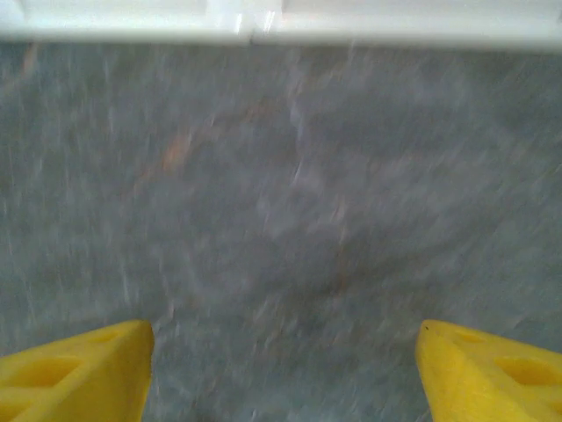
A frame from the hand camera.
Determine whether the spot at pixel (209, 42) is located at a distance greater than 10 centimeters from the camera. Yes.
Determine whether the spot at pixel (190, 15) is located at a distance greater than 40 centimeters from the camera. No.
Determine whether the spot at pixel (124, 117) is located at a distance greater than 40 centimeters from the camera. No.
Determine whether the spot at pixel (132, 133) is located at a distance greater than 30 centimeters from the camera. No.
Determine whether the spot at pixel (388, 165) is located at a distance greater than 5.8 centimeters from the camera. Yes.
Determine whether the spot at pixel (212, 172) is located at a distance greater than 27 centimeters from the camera. No.
